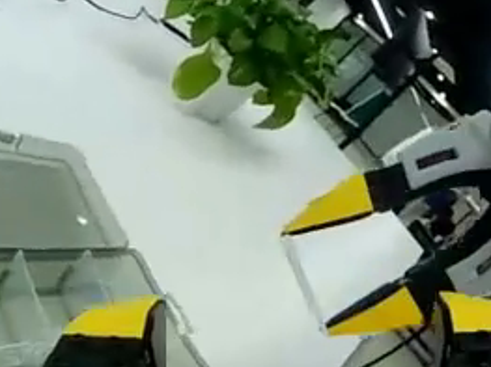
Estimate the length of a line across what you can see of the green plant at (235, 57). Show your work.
True span ~ 27.7 cm
Edges: (172, 86), (312, 23)
Span in the image = sqrt((312 - 172)**2 + (86 - 23)**2) = 154 px
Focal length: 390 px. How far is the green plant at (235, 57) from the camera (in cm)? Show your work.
Depth = focal length * true span / span in the image = 390 * 27.7 / 154 = 70.1 cm
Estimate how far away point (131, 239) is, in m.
0.347
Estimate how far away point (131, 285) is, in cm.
26.4
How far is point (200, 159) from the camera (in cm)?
61.4
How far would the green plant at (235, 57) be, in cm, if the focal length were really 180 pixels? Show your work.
Depth = focal length * true span / span in the image = 180 * 27.7 / 154 = 32.4 cm
